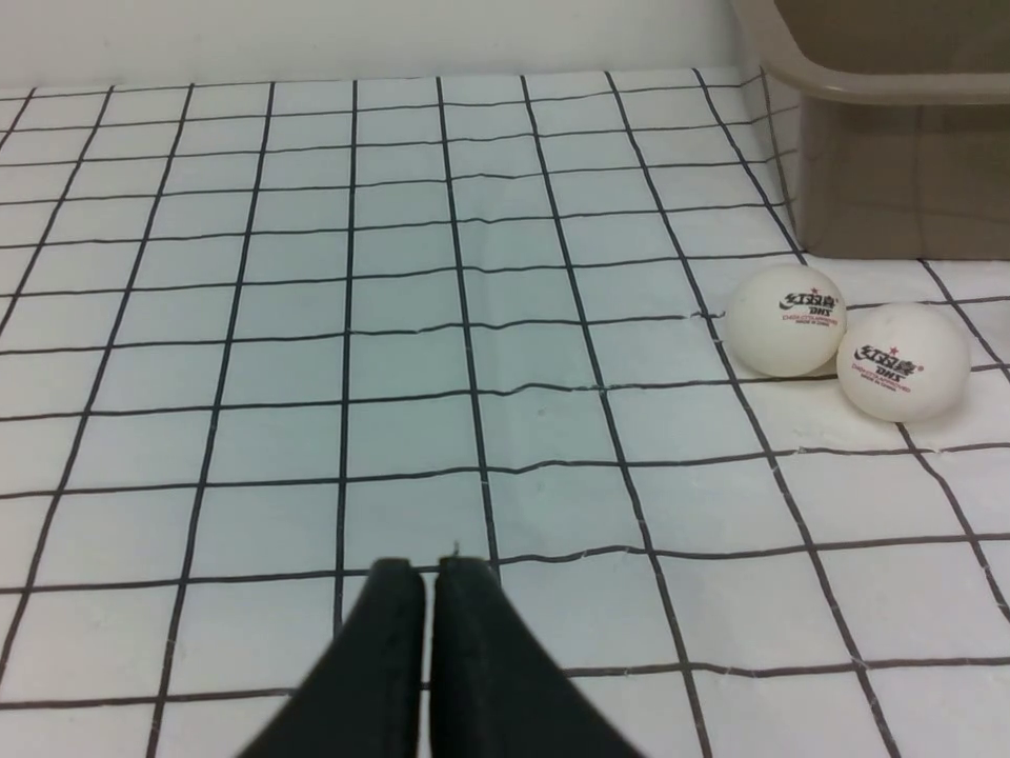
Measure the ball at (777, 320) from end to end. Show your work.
Real size ≈ 4.0 cm
Opposite edges: (725, 320), (845, 320)
Apparent size = 845 − 725 = 120 px
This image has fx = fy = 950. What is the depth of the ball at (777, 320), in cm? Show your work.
Distance from the camera = focal length × real size / apparent size = 950 × 4.0 / 120 = 31.7 cm
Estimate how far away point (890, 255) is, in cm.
39.4
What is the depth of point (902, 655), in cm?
25.7
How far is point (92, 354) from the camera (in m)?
0.37
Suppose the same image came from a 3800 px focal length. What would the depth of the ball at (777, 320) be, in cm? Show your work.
Distance from the camera = focal length × real size / apparent size = 3800 × 4.0 / 120 = 126.7 cm
